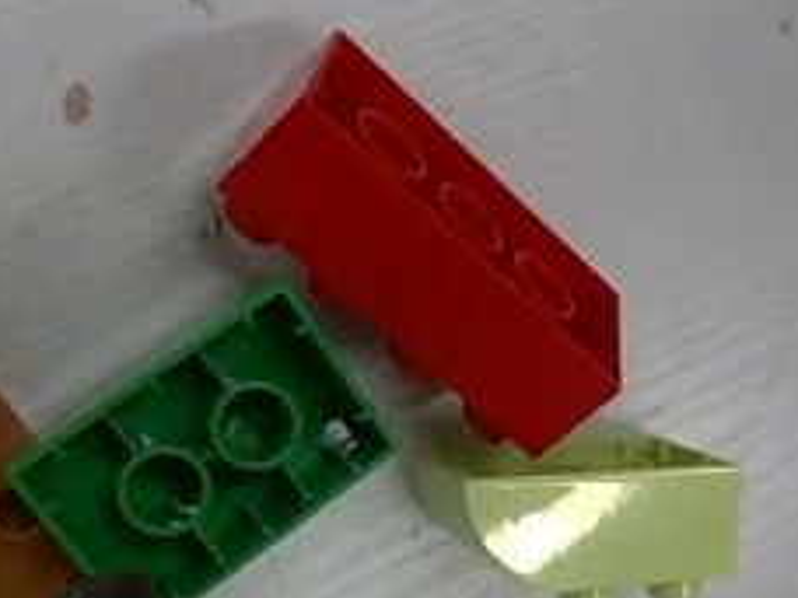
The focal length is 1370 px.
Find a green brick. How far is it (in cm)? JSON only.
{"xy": [236, 431], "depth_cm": 20.4}
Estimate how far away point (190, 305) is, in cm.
21.5
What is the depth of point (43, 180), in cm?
20.4
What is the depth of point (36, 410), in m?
0.208
